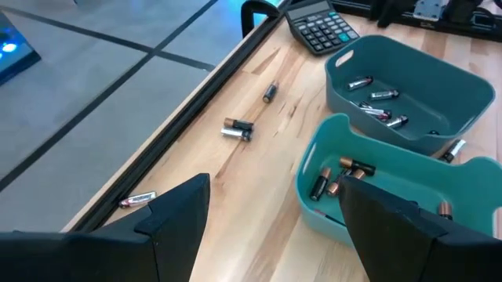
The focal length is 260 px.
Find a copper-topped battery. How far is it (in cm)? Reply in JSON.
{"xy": [347, 163], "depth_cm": 35.5}
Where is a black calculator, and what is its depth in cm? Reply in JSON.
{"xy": [319, 28], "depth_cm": 54.3}
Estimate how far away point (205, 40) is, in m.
2.169
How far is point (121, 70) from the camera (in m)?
1.967
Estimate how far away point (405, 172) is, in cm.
33.8
